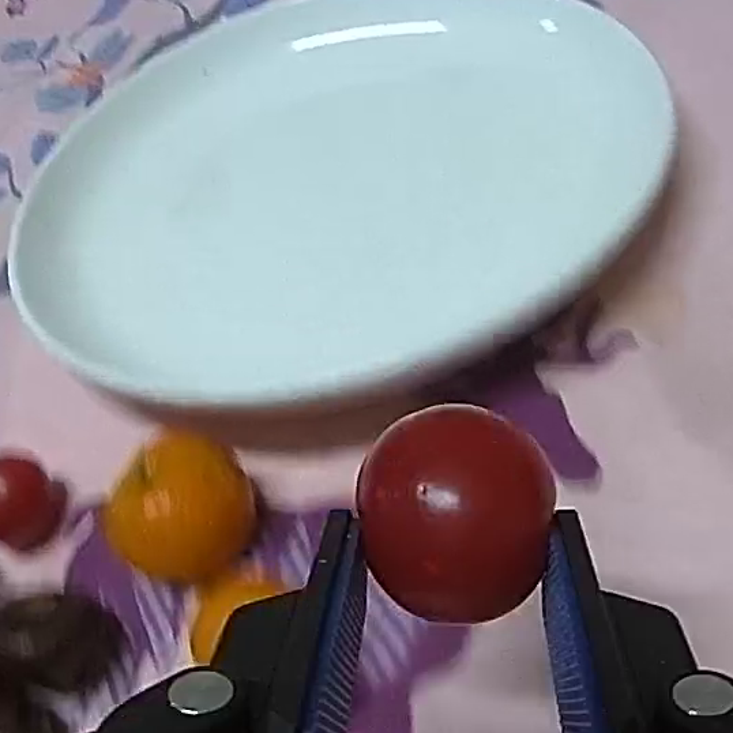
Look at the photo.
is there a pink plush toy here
no
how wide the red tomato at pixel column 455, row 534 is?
around 1.1 in
